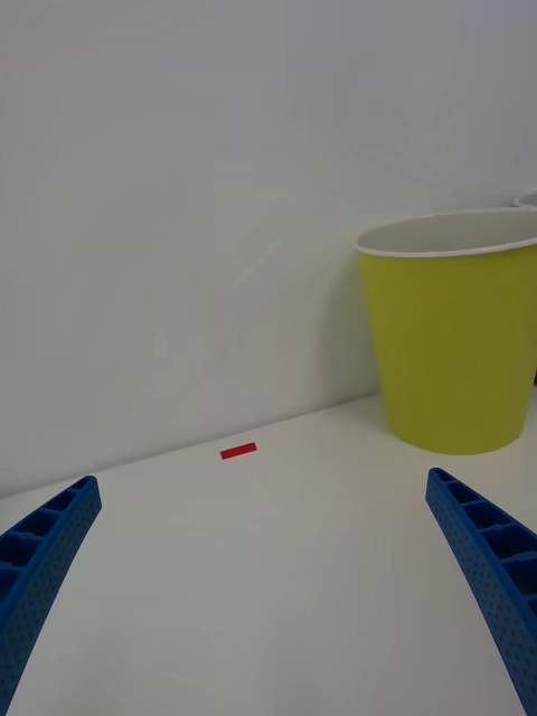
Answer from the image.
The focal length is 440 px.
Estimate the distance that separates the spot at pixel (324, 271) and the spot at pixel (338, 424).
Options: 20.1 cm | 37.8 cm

20.1 cm

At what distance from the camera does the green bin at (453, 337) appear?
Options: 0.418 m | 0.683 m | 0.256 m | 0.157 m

0.418 m

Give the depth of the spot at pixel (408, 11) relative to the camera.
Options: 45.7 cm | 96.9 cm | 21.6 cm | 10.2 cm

45.7 cm

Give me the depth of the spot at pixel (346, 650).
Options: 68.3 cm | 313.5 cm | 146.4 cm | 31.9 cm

31.9 cm

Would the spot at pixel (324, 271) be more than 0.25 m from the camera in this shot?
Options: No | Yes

Yes

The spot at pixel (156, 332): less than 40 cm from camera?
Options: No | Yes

No

